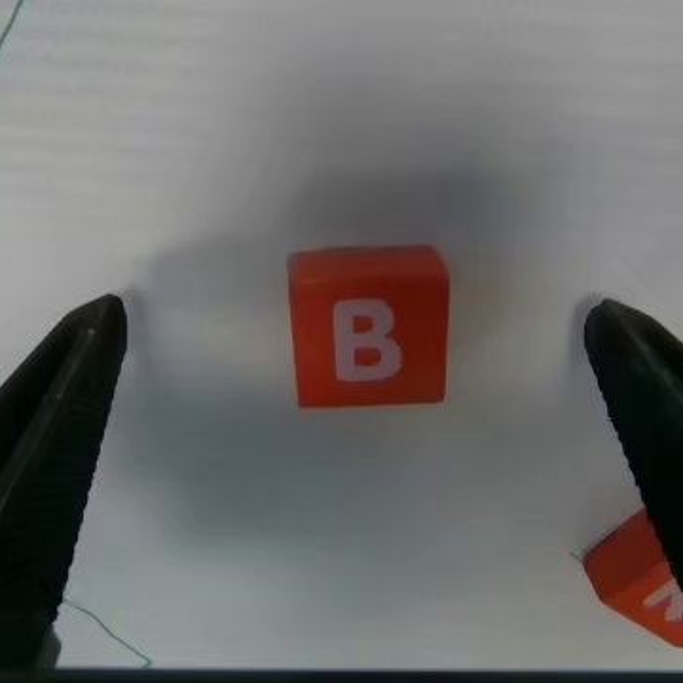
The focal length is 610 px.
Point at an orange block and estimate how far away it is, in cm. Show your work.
Position in the image: (632, 581)
Edges: (612, 533), (659, 636)
Apparent span = √((659 − 612)² + (636 − 533)²) = 113 px
True span ≈ 2.8 cm
Distance = focal length × true span ÷ apparent span = 610 × 2.8 ÷ 113 = 15.1 cm
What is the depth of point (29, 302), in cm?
13.3
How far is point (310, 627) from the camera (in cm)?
17.8
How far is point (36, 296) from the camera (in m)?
0.132
